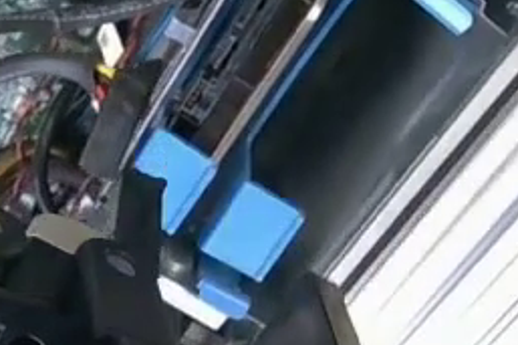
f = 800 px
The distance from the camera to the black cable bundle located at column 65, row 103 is 310 mm.
